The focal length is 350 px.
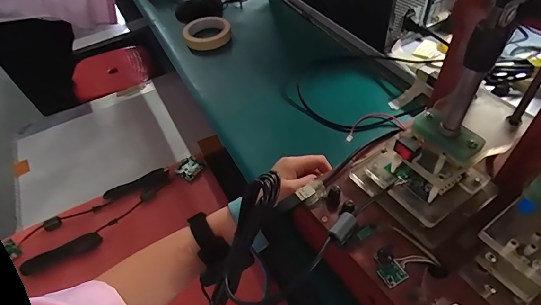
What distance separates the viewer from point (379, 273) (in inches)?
12.53

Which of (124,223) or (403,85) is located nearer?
(403,85)

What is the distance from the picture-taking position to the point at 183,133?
1008 millimetres

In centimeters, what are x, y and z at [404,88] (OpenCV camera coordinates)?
(22.7, -10.9, 59.2)

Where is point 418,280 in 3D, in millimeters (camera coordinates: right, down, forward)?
(132, 114, 311)

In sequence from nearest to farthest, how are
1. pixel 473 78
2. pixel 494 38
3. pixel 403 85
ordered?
1. pixel 494 38
2. pixel 473 78
3. pixel 403 85

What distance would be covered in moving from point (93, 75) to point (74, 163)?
338 millimetres

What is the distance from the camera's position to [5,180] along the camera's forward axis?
1.244 m

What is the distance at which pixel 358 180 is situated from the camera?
0.384m

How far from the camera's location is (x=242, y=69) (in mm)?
741

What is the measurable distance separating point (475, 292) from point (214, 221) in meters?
0.276

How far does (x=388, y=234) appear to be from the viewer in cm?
34.4

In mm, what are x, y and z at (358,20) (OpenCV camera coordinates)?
(229, -344, 910)

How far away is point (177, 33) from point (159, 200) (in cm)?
35.7

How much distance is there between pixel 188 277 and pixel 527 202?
350 mm

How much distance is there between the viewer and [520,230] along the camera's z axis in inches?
11.68

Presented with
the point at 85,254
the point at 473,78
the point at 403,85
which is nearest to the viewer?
the point at 473,78

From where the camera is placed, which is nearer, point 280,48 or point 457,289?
point 457,289

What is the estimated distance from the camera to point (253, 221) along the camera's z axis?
364mm

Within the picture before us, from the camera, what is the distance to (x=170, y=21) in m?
0.781

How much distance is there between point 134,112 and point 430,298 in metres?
0.867

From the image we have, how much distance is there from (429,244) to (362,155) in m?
0.120

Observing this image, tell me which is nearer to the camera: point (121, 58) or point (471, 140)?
point (471, 140)
